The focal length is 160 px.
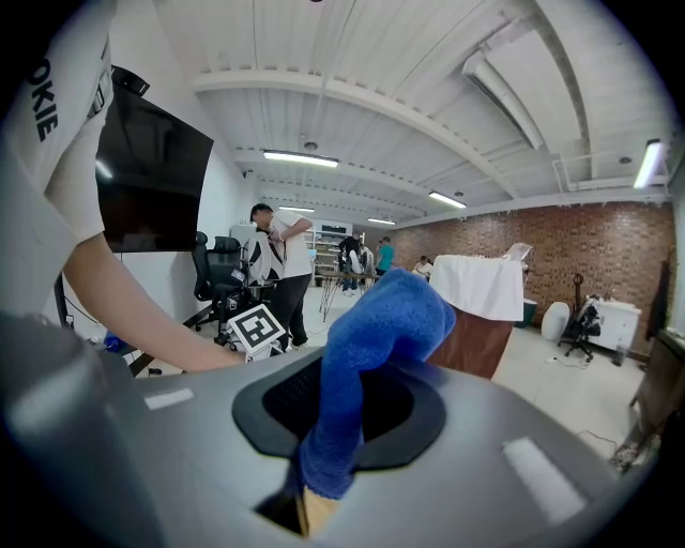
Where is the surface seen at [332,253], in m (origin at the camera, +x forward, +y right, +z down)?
(4.723, -0.363, -0.474)

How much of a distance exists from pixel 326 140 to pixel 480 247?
4.182 m

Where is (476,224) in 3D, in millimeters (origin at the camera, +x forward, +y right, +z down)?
(3480, 3487, -1186)

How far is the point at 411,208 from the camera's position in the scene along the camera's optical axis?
482.9 centimetres

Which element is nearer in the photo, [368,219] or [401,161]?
[401,161]

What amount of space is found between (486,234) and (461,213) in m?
1.019

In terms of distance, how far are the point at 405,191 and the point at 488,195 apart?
7.006 ft

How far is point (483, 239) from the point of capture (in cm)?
328.8

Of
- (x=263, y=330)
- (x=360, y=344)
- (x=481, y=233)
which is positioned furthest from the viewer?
(x=481, y=233)

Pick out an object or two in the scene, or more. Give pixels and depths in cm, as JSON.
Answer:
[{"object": "cloth", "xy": [370, 343], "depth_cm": 7.3}]

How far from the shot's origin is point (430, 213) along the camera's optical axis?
16.188ft

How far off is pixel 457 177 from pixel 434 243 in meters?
2.442

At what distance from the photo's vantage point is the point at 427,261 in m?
4.373

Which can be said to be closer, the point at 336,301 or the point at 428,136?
the point at 428,136

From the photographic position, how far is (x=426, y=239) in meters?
5.115

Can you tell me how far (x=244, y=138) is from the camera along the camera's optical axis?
6.653ft

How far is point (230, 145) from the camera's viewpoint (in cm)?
211.6

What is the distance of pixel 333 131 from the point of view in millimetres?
2018
